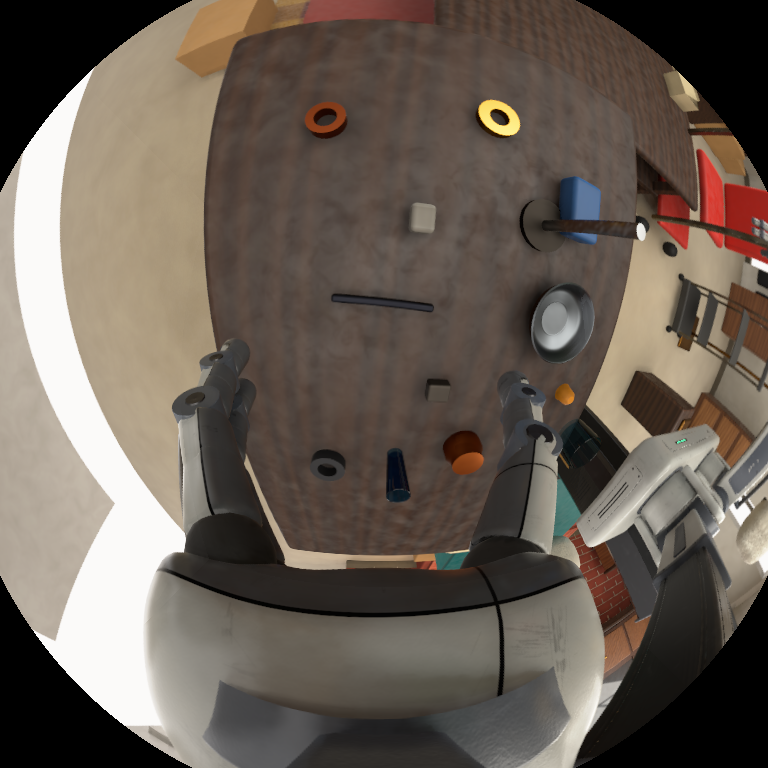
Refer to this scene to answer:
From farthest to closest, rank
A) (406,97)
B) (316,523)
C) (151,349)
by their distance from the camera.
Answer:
1. (151,349)
2. (316,523)
3. (406,97)

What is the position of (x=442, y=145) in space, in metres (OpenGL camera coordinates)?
(0.071, 0.288, -0.213)

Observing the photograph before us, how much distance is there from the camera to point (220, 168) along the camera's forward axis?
20.6 centimetres

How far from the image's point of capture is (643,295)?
101.9 centimetres

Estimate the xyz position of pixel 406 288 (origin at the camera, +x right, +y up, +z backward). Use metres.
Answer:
(0.028, 0.120, -0.309)

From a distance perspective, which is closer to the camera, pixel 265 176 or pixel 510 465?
pixel 510 465

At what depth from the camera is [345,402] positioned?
39.2 cm

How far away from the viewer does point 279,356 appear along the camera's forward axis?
35.0 centimetres

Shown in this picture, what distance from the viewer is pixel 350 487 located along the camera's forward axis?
0.50 meters

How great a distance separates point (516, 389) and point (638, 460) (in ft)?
1.60

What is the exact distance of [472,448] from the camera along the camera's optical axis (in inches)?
15.75

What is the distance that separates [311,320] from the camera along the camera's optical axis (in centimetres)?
32.6

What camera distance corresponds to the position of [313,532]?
60.7 cm

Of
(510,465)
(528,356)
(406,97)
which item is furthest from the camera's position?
(528,356)

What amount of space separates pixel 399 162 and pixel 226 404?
1.035 feet

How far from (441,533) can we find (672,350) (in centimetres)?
252.7

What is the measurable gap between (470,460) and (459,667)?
41.8cm

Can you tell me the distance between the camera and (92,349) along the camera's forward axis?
1072 millimetres

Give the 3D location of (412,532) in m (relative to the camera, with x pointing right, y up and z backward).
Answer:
(0.076, -0.397, -0.612)

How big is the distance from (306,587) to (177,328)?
5.201ft

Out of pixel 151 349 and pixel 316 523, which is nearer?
pixel 316 523

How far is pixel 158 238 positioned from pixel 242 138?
125.8cm

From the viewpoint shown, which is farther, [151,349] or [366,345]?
[151,349]
